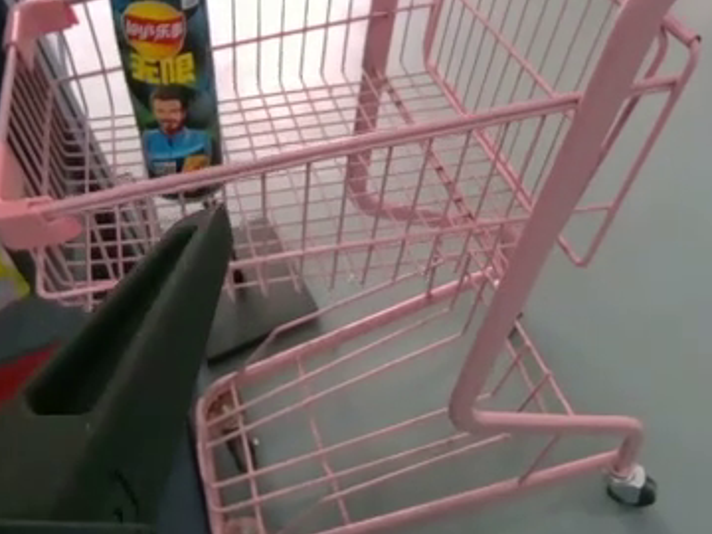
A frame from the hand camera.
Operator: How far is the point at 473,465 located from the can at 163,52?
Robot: ~77.1 cm
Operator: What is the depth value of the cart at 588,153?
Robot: ~41.3 cm
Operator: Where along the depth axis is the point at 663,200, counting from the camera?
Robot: ~137.3 cm
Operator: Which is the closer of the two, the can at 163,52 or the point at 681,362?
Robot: the can at 163,52
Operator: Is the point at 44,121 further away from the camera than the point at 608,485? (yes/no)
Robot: no
